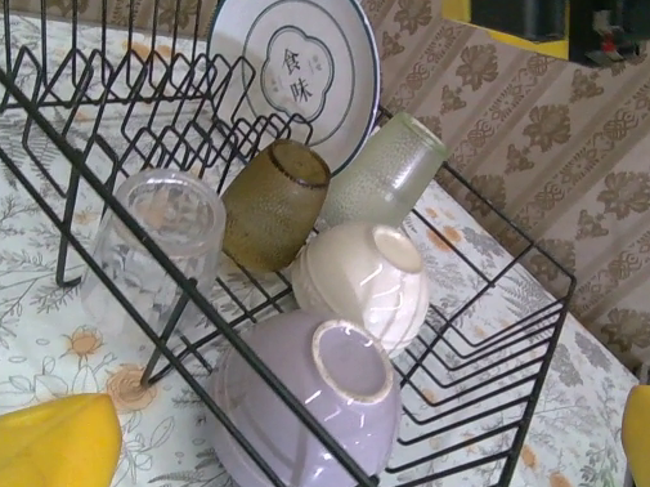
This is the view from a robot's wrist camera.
Is the white plate @ (286, 17) closer to the camera than the lilac bowl @ (323, 358)? Answer closer if so, farther if not.
=> Farther.
Considering only up and down in the image, which one takes the gripper away from the white plate @ (286, 17)?
=> Down.
With the cream bowl @ (361, 272) as the fixed target, is the lilac bowl @ (323, 358) moved down or up in the image?
=> Up.
